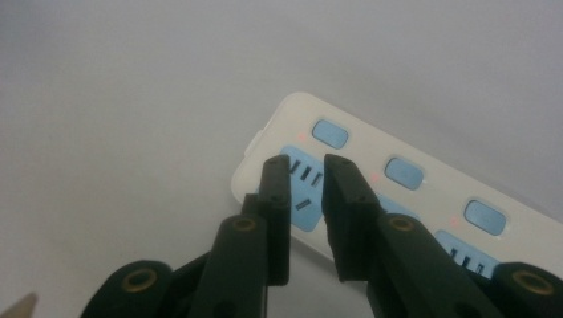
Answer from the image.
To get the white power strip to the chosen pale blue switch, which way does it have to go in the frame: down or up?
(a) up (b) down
a
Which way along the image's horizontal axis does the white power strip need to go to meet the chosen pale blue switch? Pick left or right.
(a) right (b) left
b
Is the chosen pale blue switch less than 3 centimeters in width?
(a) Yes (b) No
a
